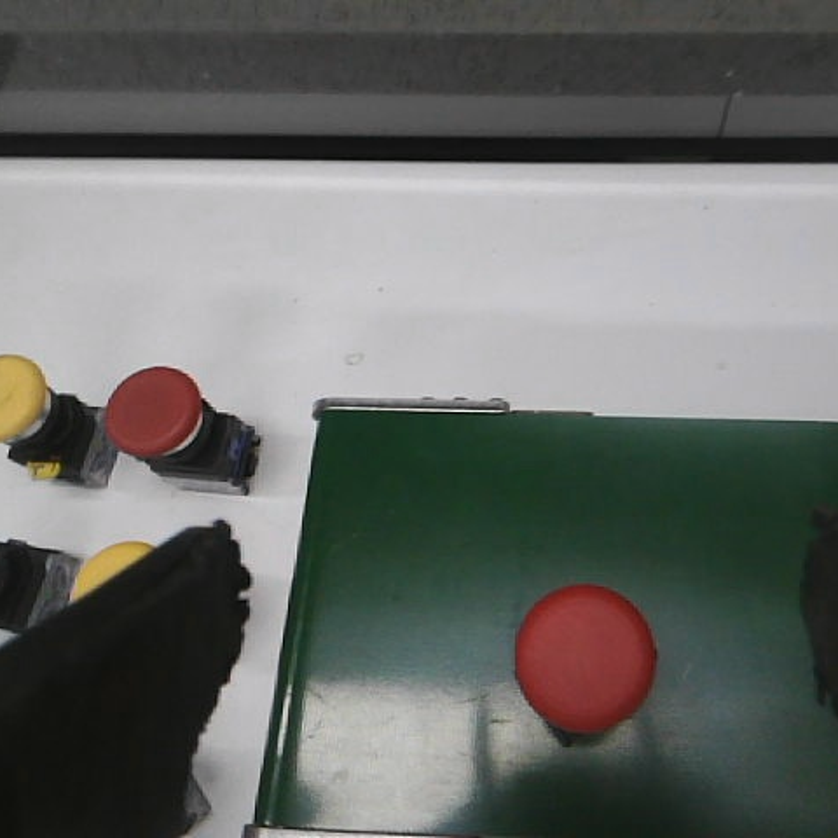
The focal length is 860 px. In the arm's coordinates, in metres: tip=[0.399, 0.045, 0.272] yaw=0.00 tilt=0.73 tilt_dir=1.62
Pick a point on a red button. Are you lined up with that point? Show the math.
Red button: at (583, 638)
Spot straight below the gripper: (527, 680)
Offset right in the image: about 0.017 m
Offset up in the image: about 0.012 m
Image right, in the arm's axes = (cos(yaw), sin(yaw)) = (cos(0.00), sin(0.00)) = (1.000, 0.000)
Image up, in the arm's axes = (-sin(yaw), cos(yaw)) = (0.000, 1.000)
Move = offset right * image right + offset up * image up = 0.017 * (1.000, 0.000) + 0.012 * (0.000, 1.000) = (0.017, 0.012) m
Goal = tip + move = (0.399, 0.045) + (0.017, 0.012) = (0.416, 0.057) m
Distance to move = sqrt(0.017^2 + 0.012^2) = 0.021 m
Lined up (within 0.02 m)? 0.021 >= 0.02, so no
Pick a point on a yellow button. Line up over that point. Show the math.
Yellow button: at (6, 384)
Spot straight below the gripper: (527, 680)
Offset right in the image: about -0.209 m
Offset up in the image: about 0.111 m
Image right, in the arm's axes = (cos(yaw), sin(yaw)) = (cos(0.00), sin(0.00)) = (1.000, 0.000)
Image up, in the arm's axes = (-sin(yaw), cos(yaw)) = (0.000, 1.000)
Move = offset right * image right + offset up * image up = -0.209 * (1.000, 0.000) + 0.111 * (0.000, 1.000) = (-0.209, 0.111) m
Goal = tip + move = (0.399, 0.045) + (-0.209, 0.111) = (0.190, 0.156) m
Distance to move = sqrt((-0.209)^2 + 0.111^2) = 0.237 m
Already lined up (within 0.02 m)? 0.237 >= 0.02, so no
